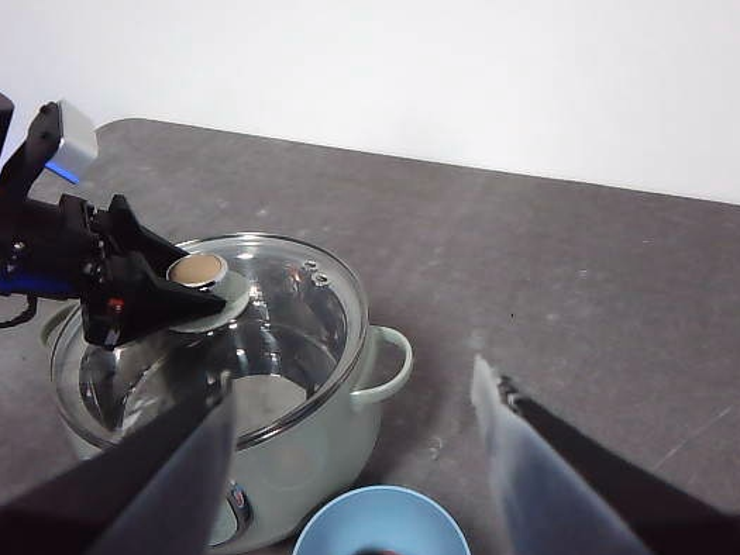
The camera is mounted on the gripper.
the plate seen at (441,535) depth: 45 cm
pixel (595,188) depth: 84 cm
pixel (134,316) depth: 39 cm
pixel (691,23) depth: 69 cm
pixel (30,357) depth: 66 cm
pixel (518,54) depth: 78 cm
